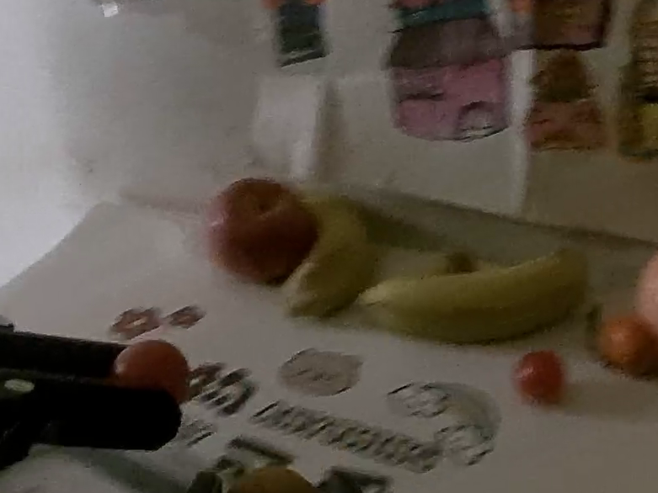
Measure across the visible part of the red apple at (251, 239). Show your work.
Real size ~ 6.4 cm
Edges: (231, 272), (285, 186)
Size in the image = sqrt((285 - 231)**2 + (272 - 186)**2) = 102 px
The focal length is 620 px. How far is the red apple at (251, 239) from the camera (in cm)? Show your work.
Distance from the camera = focal length * real size / size in the image = 620 * 6.4 / 102 = 38.9 cm
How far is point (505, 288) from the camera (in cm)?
30.5
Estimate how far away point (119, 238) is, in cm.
47.9
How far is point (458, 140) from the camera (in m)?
0.34
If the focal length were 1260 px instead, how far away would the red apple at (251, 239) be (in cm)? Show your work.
Distance from the camera = focal length * real size / size in the image = 1260 * 6.4 / 102 = 79.1 cm
